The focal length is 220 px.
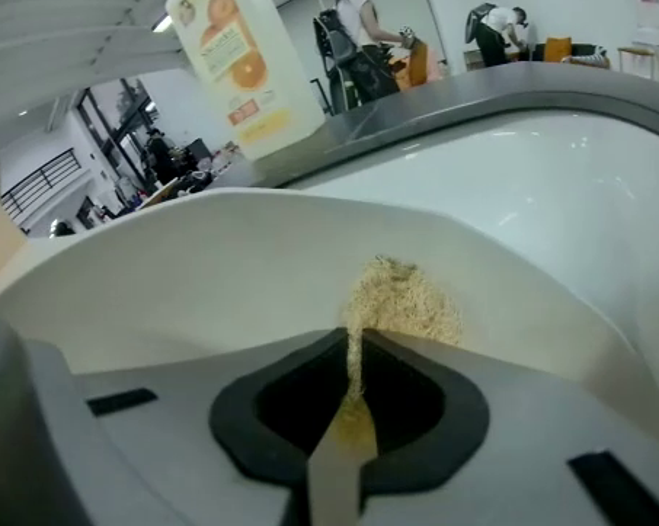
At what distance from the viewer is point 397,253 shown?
0.12m

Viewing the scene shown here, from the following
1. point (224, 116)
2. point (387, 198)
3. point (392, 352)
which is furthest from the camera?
point (224, 116)

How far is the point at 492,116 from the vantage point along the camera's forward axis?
0.10 metres

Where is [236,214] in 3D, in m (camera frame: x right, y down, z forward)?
(-0.042, -0.021, 0.094)

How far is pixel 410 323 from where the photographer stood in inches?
4.59

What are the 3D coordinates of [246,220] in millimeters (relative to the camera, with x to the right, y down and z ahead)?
(-38, -19, 97)

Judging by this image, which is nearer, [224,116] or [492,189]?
[492,189]

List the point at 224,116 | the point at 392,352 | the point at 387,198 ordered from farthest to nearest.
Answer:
the point at 224,116
the point at 387,198
the point at 392,352

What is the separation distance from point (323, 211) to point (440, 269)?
0.248 feet

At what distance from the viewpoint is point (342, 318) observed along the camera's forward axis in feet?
0.41

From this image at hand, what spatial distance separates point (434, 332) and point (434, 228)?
59mm

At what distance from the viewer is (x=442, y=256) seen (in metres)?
0.11

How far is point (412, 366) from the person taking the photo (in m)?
0.08

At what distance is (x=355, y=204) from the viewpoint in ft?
0.33

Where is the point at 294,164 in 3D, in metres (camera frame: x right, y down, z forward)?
(-0.028, -0.074, 0.156)

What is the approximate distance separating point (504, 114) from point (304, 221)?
0.15m

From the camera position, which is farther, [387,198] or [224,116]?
[224,116]

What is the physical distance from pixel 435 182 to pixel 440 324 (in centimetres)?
8.8

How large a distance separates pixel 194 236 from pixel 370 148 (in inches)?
4.65

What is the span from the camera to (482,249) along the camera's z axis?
101 mm

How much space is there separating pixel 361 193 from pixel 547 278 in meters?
0.12

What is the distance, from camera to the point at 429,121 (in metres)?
0.12
